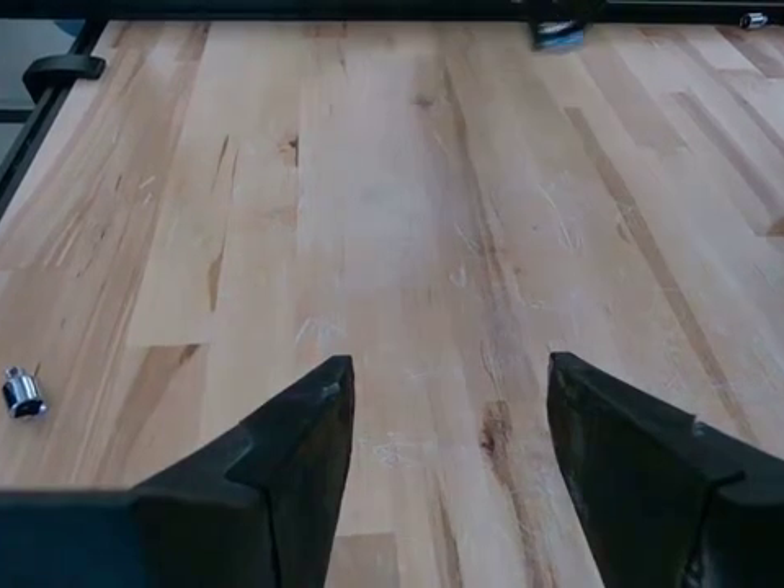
delta to the small shiny socket at column 20, row 391 (gripper frame) (metres) = left: 0.191, down: 0.076, forward: 0.123
